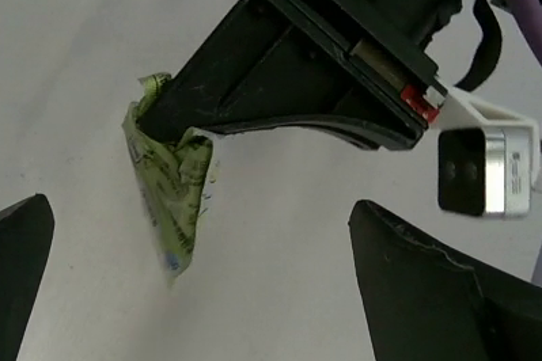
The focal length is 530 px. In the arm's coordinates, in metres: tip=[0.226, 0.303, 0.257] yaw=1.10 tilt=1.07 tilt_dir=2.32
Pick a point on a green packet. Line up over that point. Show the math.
Green packet: at (177, 173)
Where the gripper would land: (18, 202)
Error right in the picture ≈ 0.036 m
Error up in the picture ≈ 0.015 m
Picture right, in the arm's axes = (cos(yaw), sin(yaw)) = (cos(1.10), sin(1.10)) = (0.454, 0.891)
Picture up, in the arm's axes = (-sin(yaw), cos(yaw)) = (-0.891, 0.454)
Move = error right × picture right + error up × picture up = 0.036 × (0.454, 0.891) + 0.015 × (-0.891, 0.454) = (0.003, 0.039) m
New position = tip + move = (0.226, 0.303) + (0.003, 0.039) = (0.229, 0.342) m
Distance to move = √(0.003² + 0.039²) = 0.039 m
Already lined up (within 0.02 m)? 0.039 ≥ 0.02, so no
